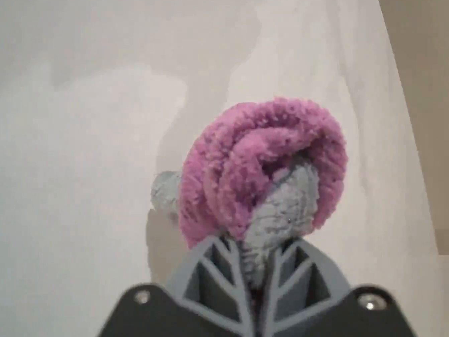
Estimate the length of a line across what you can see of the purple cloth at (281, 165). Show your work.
Real span ≈ 6.0 cm
Opposite edges: (181, 180), (347, 156)
Span in pixels = √((347 - 181)² + (180 - 156)²) = 168 px
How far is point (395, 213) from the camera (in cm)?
58.6
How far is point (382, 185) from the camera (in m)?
0.544
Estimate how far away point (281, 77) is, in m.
0.326
